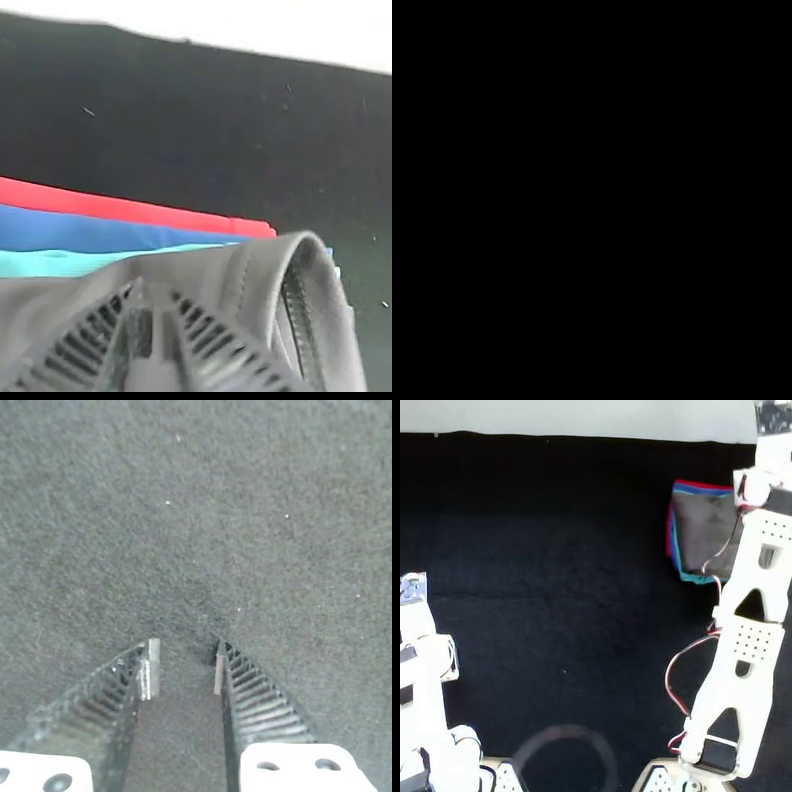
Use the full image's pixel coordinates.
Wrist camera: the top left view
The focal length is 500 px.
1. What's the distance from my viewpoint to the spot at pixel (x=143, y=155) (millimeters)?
about 265 mm
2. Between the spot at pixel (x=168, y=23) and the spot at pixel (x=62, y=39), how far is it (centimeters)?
about 6.6 cm
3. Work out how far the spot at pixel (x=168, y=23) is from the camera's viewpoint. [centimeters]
about 30.5 cm
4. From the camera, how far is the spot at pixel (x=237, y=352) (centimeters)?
about 9.1 cm
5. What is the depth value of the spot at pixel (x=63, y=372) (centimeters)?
about 8.6 cm
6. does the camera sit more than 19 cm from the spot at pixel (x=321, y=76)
yes
